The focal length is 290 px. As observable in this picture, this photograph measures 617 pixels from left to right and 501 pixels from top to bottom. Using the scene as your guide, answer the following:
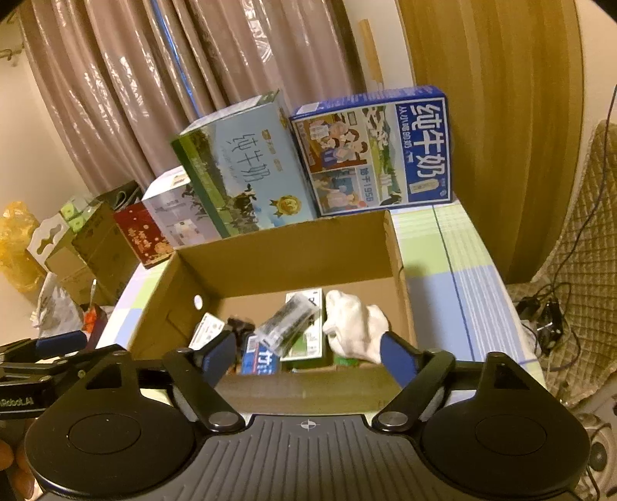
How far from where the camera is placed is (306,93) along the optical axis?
47.96 inches

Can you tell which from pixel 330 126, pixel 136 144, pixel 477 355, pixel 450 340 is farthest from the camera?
pixel 136 144

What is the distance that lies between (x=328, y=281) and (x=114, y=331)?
49.3 cm

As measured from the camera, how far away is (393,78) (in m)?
0.615

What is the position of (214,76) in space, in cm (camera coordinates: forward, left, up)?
(112.3, 45.9, 92.6)

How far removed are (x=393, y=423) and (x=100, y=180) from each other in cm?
216.5

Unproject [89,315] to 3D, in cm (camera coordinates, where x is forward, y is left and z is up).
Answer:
(97.4, 95.7, -21.4)

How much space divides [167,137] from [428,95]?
143.2 centimetres

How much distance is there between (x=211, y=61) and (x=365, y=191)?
114.5cm

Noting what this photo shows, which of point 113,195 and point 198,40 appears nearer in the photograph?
point 198,40

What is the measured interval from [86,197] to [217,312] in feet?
4.210

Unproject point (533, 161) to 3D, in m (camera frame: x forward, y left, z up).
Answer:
(0.537, -0.577, 0.270)

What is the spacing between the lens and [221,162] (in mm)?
477

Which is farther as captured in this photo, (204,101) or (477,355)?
(204,101)

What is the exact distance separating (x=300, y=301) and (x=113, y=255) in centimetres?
122.9

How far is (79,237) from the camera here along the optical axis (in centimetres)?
95.9

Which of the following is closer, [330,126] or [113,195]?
[330,126]

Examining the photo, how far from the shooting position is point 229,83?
1146 mm

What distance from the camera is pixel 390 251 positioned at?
1.180 feet

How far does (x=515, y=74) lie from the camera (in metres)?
0.399

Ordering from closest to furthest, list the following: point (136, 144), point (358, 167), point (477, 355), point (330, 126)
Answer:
point (477, 355) < point (330, 126) < point (358, 167) < point (136, 144)

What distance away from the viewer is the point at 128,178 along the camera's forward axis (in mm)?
1494

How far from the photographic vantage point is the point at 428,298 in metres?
0.398
